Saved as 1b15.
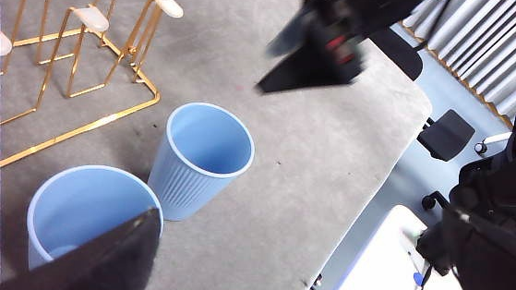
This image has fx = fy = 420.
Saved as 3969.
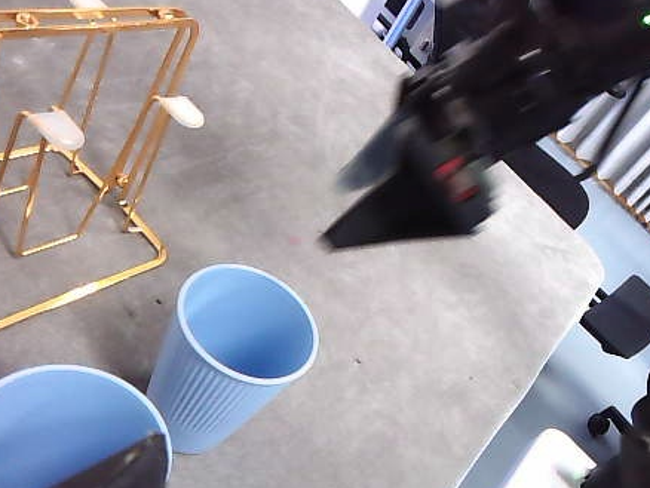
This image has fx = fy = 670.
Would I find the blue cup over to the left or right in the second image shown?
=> left
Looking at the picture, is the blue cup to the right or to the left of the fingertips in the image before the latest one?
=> left
